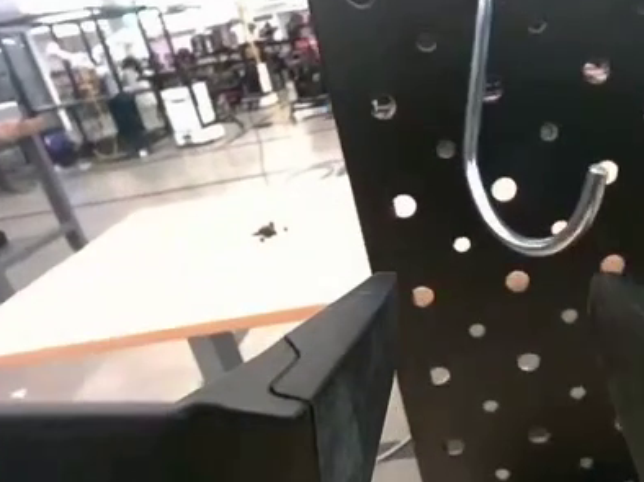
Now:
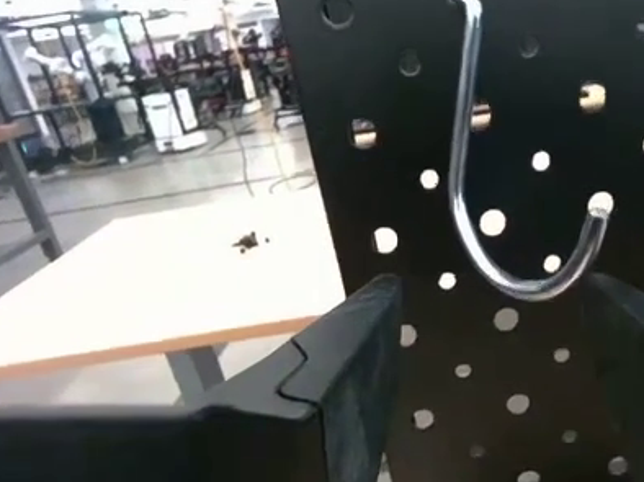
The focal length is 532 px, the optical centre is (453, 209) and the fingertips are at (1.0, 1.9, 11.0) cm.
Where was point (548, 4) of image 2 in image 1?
out of view
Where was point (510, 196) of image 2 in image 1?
[521, 165]
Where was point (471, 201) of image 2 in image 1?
[484, 168]
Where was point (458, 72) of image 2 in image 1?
[471, 47]
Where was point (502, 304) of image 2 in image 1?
[514, 267]
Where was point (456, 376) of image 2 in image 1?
[470, 336]
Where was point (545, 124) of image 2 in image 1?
[553, 98]
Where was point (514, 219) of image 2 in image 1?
[524, 187]
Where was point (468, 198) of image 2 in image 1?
[481, 165]
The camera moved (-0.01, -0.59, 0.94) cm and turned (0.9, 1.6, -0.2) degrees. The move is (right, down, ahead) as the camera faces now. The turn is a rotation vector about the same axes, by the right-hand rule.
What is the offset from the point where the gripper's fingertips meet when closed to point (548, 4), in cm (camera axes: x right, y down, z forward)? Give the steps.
In image 1: out of view, so can't triangulate
Depth ≈ 10.9 cm
Right of the camera = (x − centre x) × depth ÷ focal length = (548 − 453) × 10.9 ÷ 532 = 1.9 cm
Down from the camera = (y − centre y) × depth ÷ focal length = (4 − 209) × 10.9 ÷ 532 = -4.2 cm
Offset = (right, down, depth) − fingertips = (1.9, -4.2, 10.9) − (1.0, 1.9, 11.0) = (0.9, -6.1, -0.1) cm
Between the fingers? no
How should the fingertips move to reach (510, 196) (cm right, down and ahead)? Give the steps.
In image 1: (521, 165)
Lens distortion: small
Corrected for the turn = (521, 165) rotated by (-0.9, -1.6, 0.2) degrees = (506, 174)
Parallax in y = 174 − 196 = -22 px
Pixels from centre = 174 − 209 = -35 px
Depth = (focal length × move down − pixels from centre × move ahead) ÷ parallax = (532 × (-0.59) − (-35) × 0.94) ÷ (-22) = (-313.88 − (-32.9)) ÷ (-22) = -280.98 ÷ (-22) = 12.8 cm
Right of the camera = (x − centre x) × depth ÷ focal length = (510 − 453) × 12.8 ÷ 532 = 1.4 cm
Down from the camera = (y − centre y) × depth ÷ focal length = (196 − 209) × 12.8 ÷ 532 = -0.3 cm
Offset = (right, down, depth) − fingertips = (1.4, -0.3, 12.8) − (1.0, 1.9, 11.0) = (0.4, -2.2, 1.8) cm
Between the fingers? no
